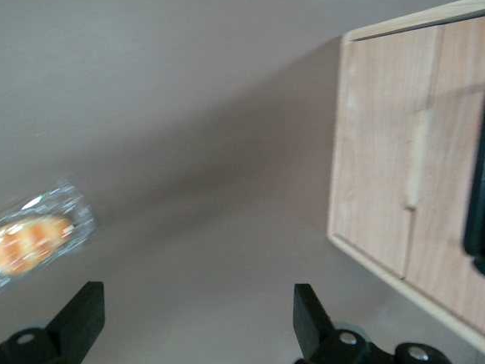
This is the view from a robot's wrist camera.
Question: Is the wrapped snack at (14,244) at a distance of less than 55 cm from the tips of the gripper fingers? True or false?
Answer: true

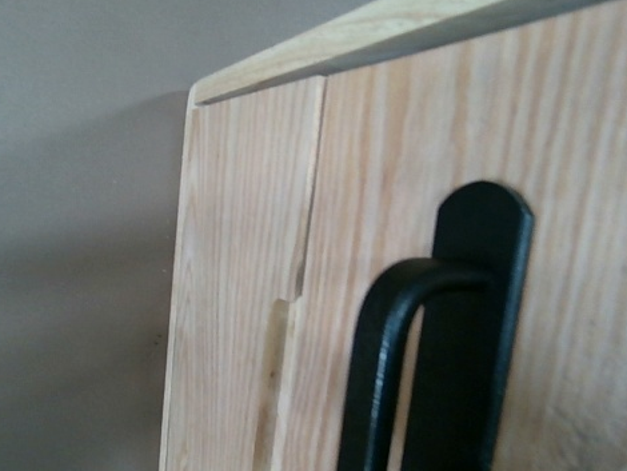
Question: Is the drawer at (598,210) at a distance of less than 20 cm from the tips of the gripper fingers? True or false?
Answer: true

